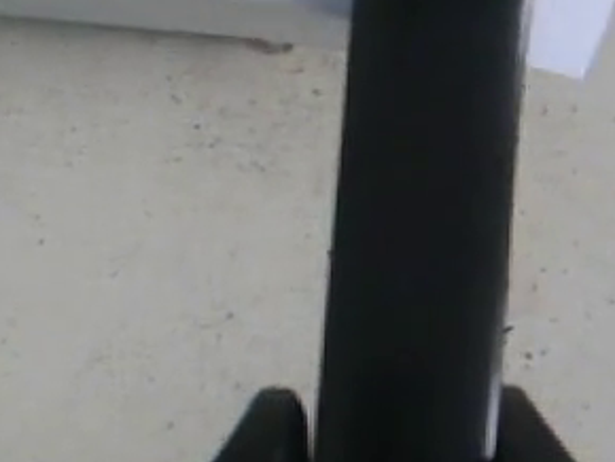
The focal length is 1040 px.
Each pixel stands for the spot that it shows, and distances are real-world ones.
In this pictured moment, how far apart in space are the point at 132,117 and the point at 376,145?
90mm

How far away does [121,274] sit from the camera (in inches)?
7.00

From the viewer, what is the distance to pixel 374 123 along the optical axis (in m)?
0.10

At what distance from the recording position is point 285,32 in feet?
0.54

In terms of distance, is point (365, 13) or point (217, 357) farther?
point (217, 357)

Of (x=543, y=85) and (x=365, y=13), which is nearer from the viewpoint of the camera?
(x=365, y=13)

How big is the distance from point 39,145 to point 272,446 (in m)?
0.10

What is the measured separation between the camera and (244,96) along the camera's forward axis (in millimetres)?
179

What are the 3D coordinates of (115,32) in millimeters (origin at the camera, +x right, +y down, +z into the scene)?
(-33, -34, 182)

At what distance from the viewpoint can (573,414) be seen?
0.560 ft

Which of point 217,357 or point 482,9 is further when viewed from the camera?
point 217,357

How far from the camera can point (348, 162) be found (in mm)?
100

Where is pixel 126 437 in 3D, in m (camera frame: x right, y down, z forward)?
(-0.029, 0.034, 0.175)

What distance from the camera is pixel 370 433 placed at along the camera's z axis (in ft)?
0.32

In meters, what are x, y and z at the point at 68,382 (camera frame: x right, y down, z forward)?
(-0.039, 0.025, 0.177)

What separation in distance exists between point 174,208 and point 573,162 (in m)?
0.07

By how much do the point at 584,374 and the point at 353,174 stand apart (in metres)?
0.09

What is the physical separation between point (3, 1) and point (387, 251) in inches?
3.92

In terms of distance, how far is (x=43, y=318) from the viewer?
17.8 centimetres

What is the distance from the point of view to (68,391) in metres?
0.18

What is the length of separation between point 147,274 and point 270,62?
0.04 meters
